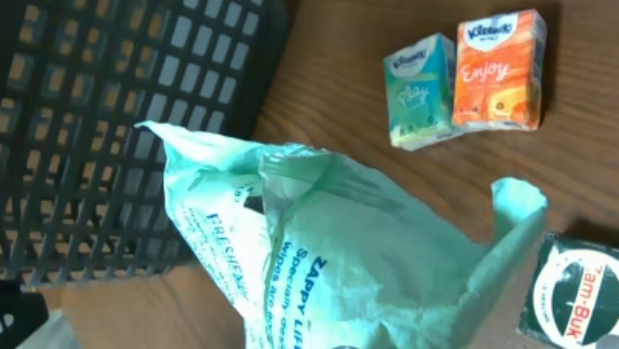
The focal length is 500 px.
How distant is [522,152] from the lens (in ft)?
1.071

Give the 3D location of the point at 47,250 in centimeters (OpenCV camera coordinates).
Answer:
(-22.9, 6.7, 44.1)

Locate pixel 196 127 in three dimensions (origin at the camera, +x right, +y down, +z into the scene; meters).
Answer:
(-0.114, -0.048, 0.519)

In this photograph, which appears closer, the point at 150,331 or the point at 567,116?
the point at 567,116

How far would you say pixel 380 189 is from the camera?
88 millimetres

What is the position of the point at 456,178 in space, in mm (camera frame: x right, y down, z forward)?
(107, 3, 359)

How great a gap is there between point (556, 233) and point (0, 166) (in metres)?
0.403

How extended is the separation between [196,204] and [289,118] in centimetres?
41.0

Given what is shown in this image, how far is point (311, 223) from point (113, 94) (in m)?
0.401

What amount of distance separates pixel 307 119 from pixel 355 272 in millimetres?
429

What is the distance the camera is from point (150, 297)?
663mm

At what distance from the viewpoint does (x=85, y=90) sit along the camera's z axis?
41.8cm

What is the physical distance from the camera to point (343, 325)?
0.065 meters

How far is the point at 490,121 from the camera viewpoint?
316mm

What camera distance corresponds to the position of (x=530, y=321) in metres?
0.279

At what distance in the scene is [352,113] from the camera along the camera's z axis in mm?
449

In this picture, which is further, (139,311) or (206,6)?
(139,311)

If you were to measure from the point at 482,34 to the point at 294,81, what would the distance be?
9.10 inches

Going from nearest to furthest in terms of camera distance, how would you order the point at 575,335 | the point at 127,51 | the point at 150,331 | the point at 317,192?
the point at 317,192, the point at 575,335, the point at 127,51, the point at 150,331

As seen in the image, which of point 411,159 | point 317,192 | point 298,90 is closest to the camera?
point 317,192

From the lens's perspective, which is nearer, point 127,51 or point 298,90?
point 127,51

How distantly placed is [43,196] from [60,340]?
646 mm

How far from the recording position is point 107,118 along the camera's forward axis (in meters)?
0.438
